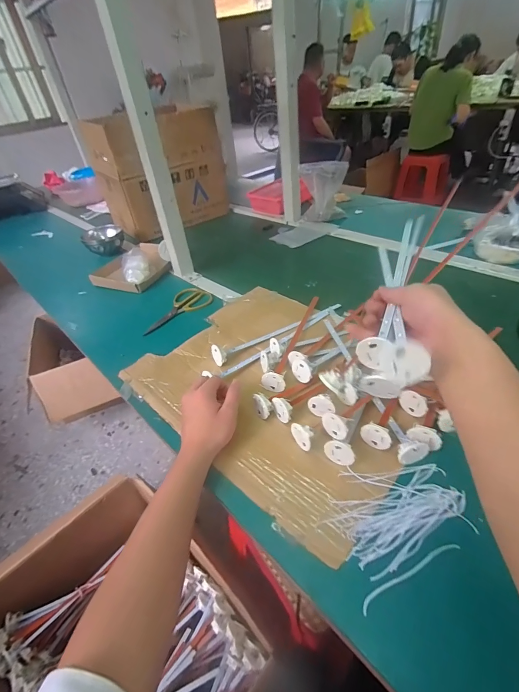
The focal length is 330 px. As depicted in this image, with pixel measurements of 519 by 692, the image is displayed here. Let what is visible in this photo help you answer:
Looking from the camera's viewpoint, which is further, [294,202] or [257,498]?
[294,202]

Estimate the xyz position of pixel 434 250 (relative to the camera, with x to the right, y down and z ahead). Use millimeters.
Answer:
(434, -238, 830)

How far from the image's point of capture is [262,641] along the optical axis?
2.407ft

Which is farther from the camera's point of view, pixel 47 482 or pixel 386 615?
pixel 47 482

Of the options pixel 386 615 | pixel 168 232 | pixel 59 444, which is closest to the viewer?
pixel 386 615

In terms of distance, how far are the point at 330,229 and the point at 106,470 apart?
1281 mm

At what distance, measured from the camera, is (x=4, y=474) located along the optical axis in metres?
1.509

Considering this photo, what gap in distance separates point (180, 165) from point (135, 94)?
0.473 m

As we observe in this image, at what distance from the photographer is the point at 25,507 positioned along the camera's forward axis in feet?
4.314

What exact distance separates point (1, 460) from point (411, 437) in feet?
5.995

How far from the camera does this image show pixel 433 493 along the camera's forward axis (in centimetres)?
38.4

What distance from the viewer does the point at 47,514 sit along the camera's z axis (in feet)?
4.260

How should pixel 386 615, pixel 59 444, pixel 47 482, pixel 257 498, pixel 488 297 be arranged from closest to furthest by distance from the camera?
pixel 386 615, pixel 257 498, pixel 488 297, pixel 47 482, pixel 59 444

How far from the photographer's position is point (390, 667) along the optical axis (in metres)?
0.299

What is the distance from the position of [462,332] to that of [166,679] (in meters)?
0.877

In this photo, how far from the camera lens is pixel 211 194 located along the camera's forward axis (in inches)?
49.01

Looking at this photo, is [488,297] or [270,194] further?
[270,194]

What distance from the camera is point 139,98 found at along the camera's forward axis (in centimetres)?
65.4

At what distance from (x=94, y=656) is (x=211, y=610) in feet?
1.939

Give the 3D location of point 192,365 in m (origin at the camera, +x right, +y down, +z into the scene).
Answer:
(-0.122, 0.035, 0.610)

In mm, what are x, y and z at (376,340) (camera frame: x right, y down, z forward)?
(109, -6, 313)

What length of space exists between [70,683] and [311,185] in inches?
44.86

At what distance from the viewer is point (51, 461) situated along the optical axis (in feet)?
4.927
